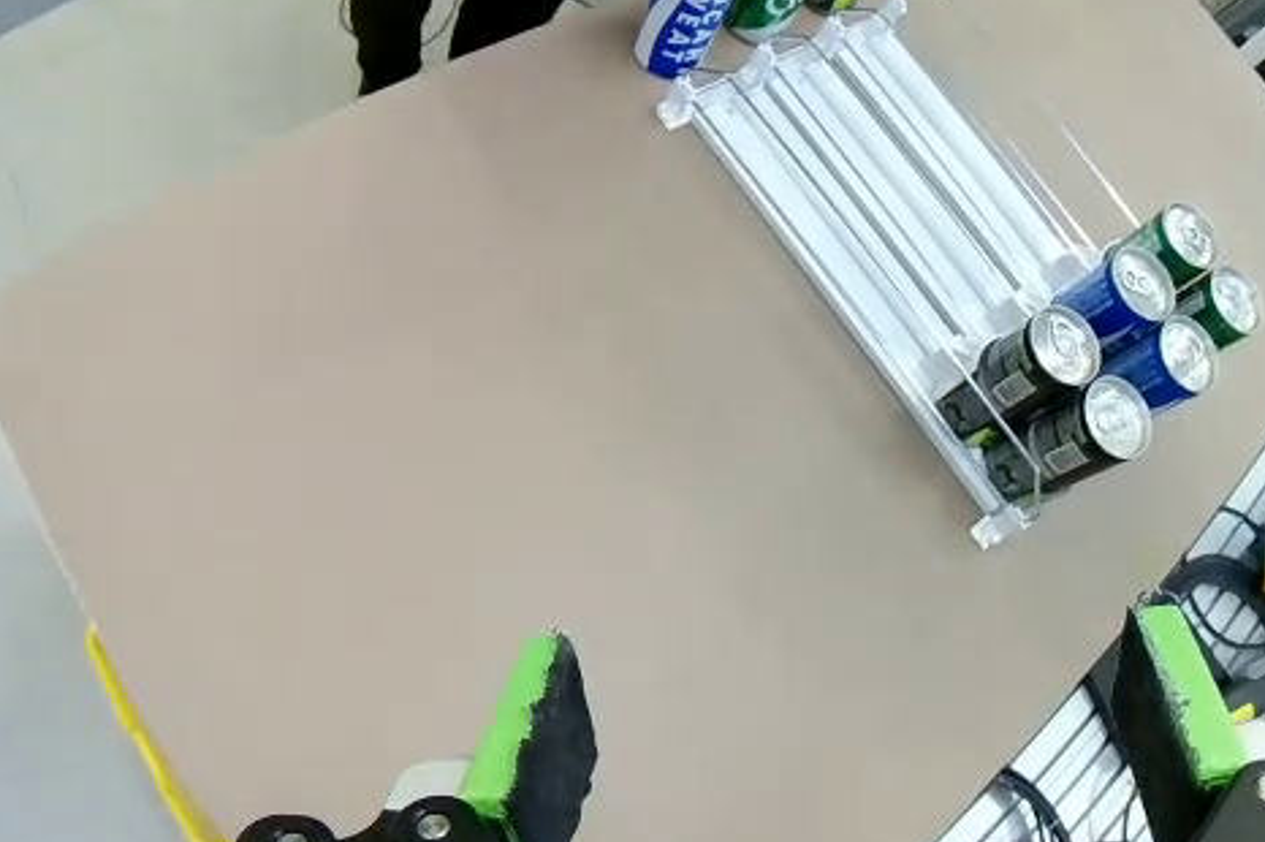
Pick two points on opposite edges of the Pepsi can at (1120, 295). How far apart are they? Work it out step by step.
Actual span: about 4.8 cm
Edges: (1095, 266), (1145, 324)
Span in the image = sqrt((1145 - 1095)^2 + (324 - 266)^2) = 77 px
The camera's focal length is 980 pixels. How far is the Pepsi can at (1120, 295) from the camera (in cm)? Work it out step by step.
Distance from the camera = focal length * actual span / span in the image = 980 * 4.8 / 77 = 61.1 cm
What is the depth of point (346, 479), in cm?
50.8
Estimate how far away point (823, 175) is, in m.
0.697
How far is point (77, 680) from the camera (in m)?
1.060
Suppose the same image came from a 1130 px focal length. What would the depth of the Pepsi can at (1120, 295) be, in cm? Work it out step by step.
Distance from the camera = focal length * actual span / span in the image = 1130 * 4.8 / 77 = 70.4 cm
